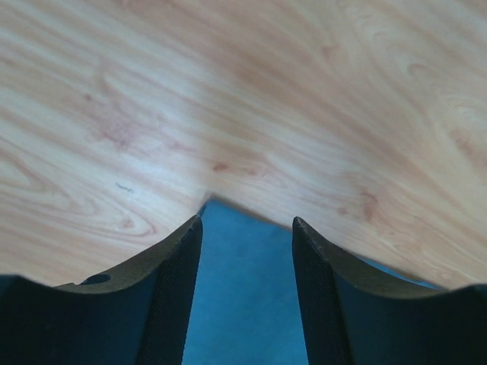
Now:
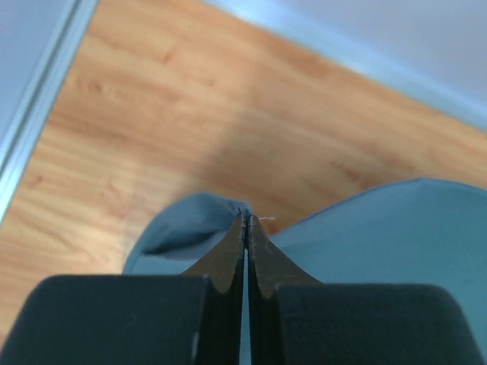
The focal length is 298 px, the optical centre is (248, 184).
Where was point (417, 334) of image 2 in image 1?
on the gripper
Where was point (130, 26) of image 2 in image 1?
out of view
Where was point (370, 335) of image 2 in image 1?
on the gripper
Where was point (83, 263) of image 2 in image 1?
[58, 207]
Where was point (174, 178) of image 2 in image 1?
[220, 86]
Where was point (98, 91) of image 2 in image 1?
out of view
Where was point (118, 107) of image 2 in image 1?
out of view
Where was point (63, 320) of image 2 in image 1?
on the gripper
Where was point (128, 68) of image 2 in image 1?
out of view
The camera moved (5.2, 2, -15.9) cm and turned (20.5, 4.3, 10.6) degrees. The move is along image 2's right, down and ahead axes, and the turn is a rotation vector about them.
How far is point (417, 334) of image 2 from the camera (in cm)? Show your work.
Match in image 1: it moves with the camera, so can't triangulate
Depth by eye ≈ 3.0 cm
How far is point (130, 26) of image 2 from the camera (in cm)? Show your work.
Match in image 1: out of view, so can't triangulate
Depth by eye ≈ 35.1 cm
